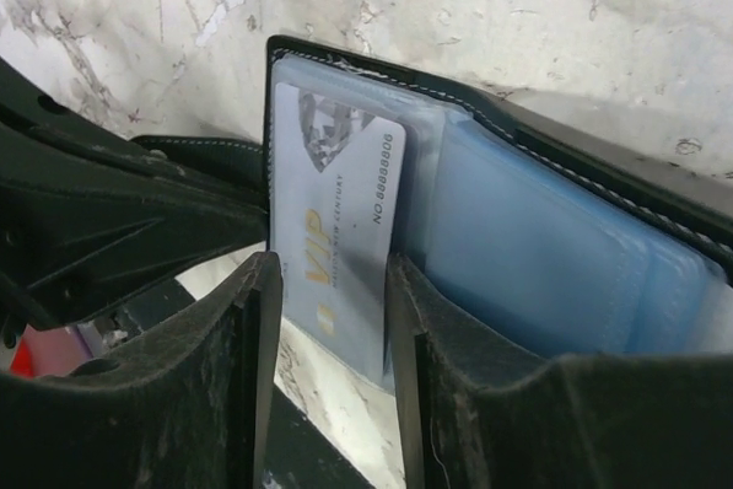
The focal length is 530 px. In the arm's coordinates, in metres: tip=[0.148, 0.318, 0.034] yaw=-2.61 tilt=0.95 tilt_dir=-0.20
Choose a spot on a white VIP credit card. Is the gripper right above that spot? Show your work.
White VIP credit card: at (338, 145)
Spot straight below the gripper: (356, 255)
Gap right in the picture ≈ -0.007 m
Gap up in the picture ≈ 0.032 m
Picture right, in the arm's axes = (cos(yaw), sin(yaw)) = (cos(-2.61), sin(-2.61)) = (-0.862, -0.507)
Picture up, in the arm's axes = (-sin(yaw), cos(yaw)) = (0.507, -0.862)
Move = gap right × picture right + gap up × picture up = -0.007 × (-0.862, -0.507) + 0.032 × (0.507, -0.862) = (0.022, -0.024) m
Goal = tip + move = (0.148, 0.318) + (0.022, -0.024) = (0.170, 0.294) m
Distance to move = √(0.022² + (-0.024)²) = 0.033 m
Lined up (within 0.02 m)? 0.033 ≥ 0.02, so no
